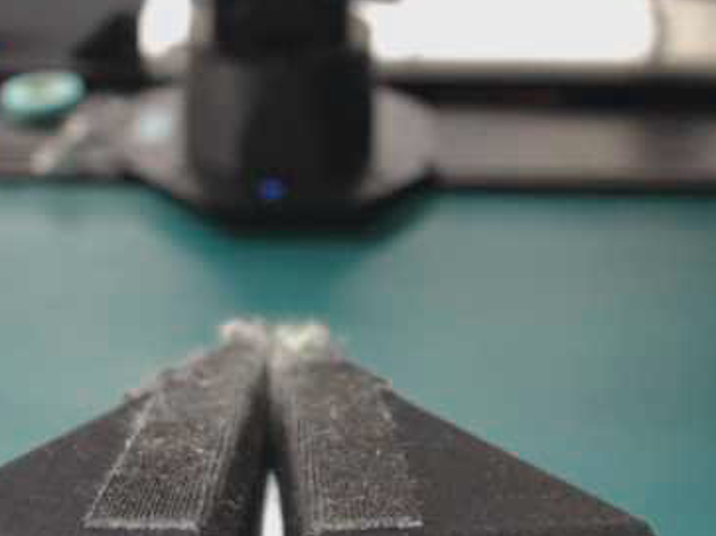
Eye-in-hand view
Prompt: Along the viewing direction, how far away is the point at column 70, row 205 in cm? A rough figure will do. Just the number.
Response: 80

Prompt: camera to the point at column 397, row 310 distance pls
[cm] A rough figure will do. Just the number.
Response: 72

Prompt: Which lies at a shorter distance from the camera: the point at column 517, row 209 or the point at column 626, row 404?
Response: point at column 626, row 404

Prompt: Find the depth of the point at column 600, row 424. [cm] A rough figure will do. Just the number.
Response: 64

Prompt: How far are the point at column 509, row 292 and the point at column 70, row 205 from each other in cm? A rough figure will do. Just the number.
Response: 28

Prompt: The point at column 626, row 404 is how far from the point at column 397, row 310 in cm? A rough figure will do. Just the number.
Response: 14

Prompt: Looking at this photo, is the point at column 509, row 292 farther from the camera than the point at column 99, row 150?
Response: no

